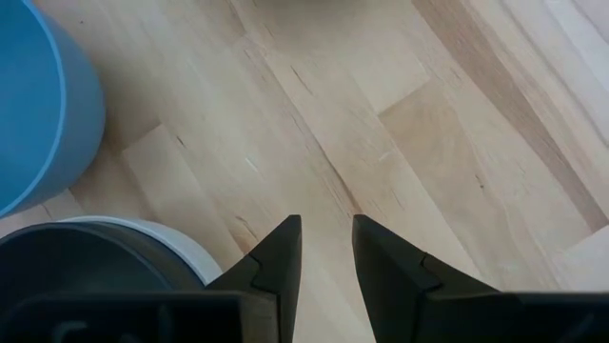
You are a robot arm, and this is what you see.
**Question:** How far do I need to slide sideways to line up with the blue bowl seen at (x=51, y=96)?
**Answer:** 20.4 centimetres to the left

**Question:** How far forward, along the gripper's axis, is the blue bowl from the tips of the jaws?
**Answer:** 14.5 centimetres

**Question:** How far above or below the gripper's pointing line does the blue bowl sit in the in-hand camera?
**Answer:** 2.8 centimetres up

